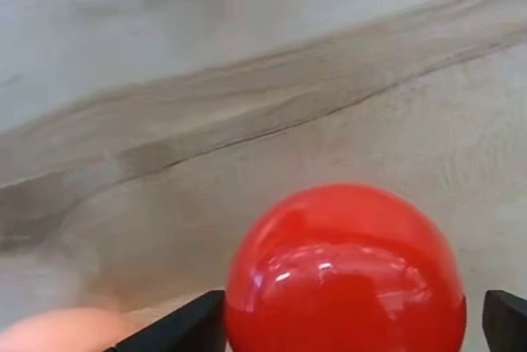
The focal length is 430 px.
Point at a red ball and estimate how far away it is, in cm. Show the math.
Position in the image: (348, 303)
Edge pixels: (227, 304), (465, 304)
Apparent size = 465 − 227 = 238 px
Actual size ≈ 5.4 cm
Distance = focal length × actual size / apparent size = 430 × 5.4 / 238 = 9.8 cm
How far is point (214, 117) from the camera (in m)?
0.114
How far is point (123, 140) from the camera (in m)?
0.115
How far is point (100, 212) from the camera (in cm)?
12.0
